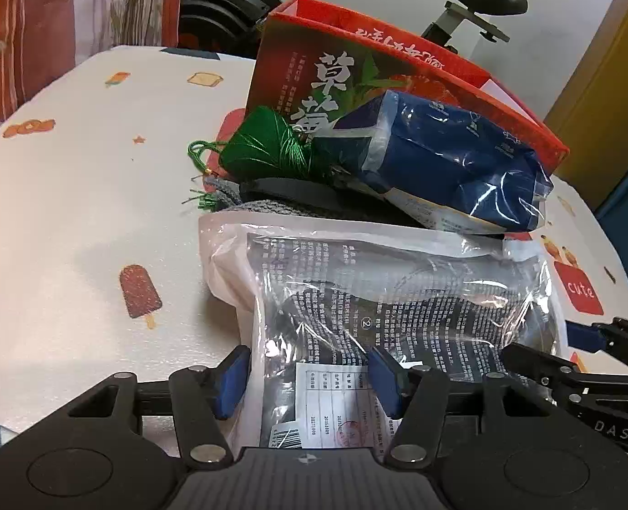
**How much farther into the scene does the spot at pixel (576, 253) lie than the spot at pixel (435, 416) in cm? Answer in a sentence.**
My estimate is 33 centimeters.

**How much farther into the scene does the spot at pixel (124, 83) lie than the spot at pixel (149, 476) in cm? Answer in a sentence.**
My estimate is 28 centimeters.

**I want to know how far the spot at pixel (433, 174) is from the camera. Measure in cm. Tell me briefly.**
17 centimeters, roughly.

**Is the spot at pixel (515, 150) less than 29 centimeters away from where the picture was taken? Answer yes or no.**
yes

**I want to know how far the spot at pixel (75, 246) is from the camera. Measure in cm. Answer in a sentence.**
I'd estimate 18 centimeters.

